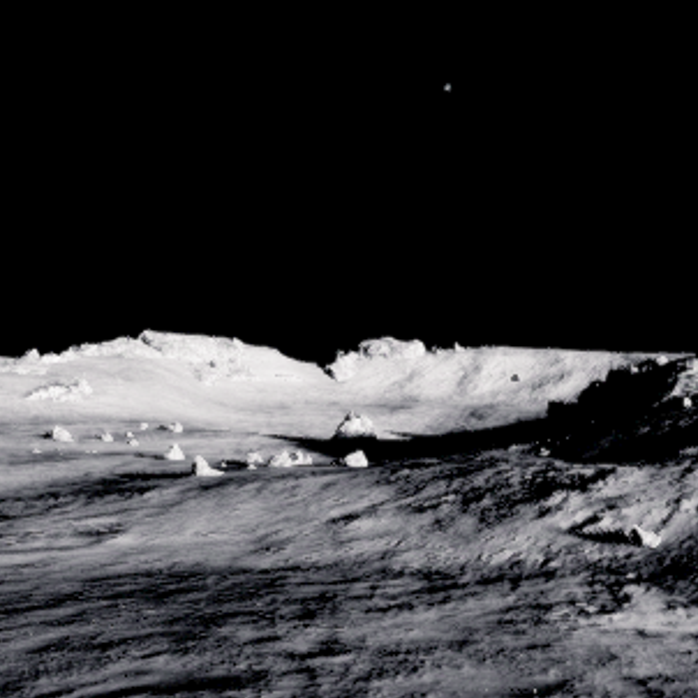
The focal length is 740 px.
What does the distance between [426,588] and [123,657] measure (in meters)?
7.86

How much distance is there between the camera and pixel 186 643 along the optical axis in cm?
1018

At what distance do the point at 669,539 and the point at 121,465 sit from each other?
123 ft

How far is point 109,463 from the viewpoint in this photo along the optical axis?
50.1 m

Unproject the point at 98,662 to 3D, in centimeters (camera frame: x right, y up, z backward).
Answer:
(-337, -423, -917)

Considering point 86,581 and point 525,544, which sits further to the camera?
point 525,544

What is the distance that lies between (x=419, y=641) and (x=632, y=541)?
38.9 feet

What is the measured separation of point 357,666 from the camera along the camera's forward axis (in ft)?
30.4

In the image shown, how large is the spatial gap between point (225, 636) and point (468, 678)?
3.85 meters

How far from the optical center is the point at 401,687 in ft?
27.6

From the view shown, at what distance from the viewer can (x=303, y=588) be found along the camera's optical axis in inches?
598

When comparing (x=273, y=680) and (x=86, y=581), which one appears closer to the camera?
(x=273, y=680)

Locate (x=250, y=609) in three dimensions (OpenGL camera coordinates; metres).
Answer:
(-1.80, -4.79, -12.79)

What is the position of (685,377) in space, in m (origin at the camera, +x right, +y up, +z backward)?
(23.47, -2.60, -53.95)

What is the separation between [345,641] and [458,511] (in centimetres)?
1448

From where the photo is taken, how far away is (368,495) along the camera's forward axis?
2766 cm

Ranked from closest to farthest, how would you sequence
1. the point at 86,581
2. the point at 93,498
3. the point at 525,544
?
the point at 86,581 → the point at 525,544 → the point at 93,498

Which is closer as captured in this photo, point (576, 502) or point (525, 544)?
point (525, 544)

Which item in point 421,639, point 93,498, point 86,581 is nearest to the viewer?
point 421,639

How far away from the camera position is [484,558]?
19.5 metres

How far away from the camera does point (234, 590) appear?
48.7ft

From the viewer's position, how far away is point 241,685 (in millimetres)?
8287

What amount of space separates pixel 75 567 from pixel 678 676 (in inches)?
568
